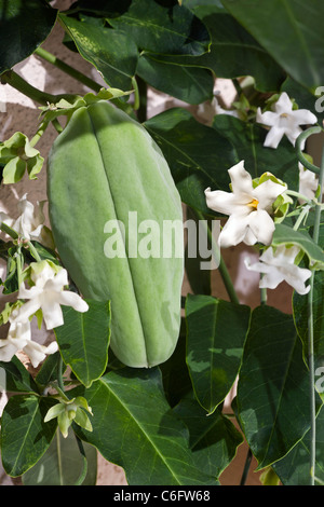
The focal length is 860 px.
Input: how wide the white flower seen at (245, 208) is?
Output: About 2.8 cm.
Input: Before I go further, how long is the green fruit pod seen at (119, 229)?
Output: 9.6 cm, roughly.
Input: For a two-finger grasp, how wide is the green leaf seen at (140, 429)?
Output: About 3.3 cm, judging by the image.
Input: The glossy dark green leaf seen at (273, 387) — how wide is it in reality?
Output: Best guess: 2.8 cm.
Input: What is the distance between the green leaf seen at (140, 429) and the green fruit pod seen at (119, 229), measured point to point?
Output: Roughly 9.3 cm.
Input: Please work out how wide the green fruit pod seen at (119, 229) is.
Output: Around 4.6 cm across.
